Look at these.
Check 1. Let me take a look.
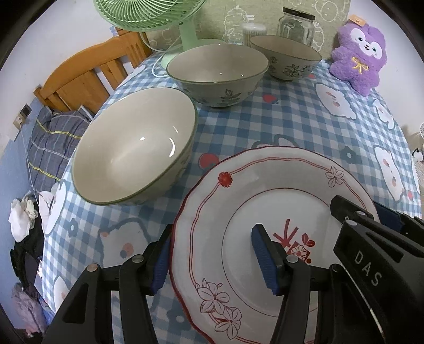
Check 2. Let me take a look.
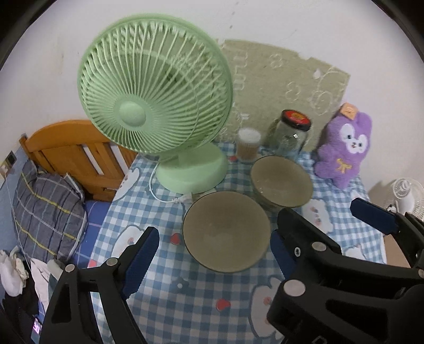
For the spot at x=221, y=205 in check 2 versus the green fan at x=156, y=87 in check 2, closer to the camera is the green fan at x=156, y=87 in check 2.
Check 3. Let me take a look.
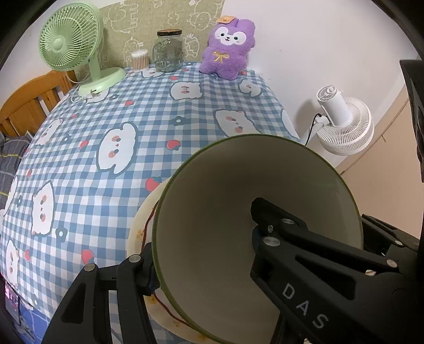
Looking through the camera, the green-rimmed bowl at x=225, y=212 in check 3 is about 0.11 meters away.
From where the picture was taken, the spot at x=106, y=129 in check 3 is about 0.26 meters away.
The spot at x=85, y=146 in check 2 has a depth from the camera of 0.48 meters.
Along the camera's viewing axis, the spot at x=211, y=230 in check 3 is 0.11 meters out.
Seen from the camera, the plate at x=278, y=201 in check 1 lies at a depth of 0.14 meters.
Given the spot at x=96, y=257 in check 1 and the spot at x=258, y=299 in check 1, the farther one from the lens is the spot at x=96, y=257 in check 1.
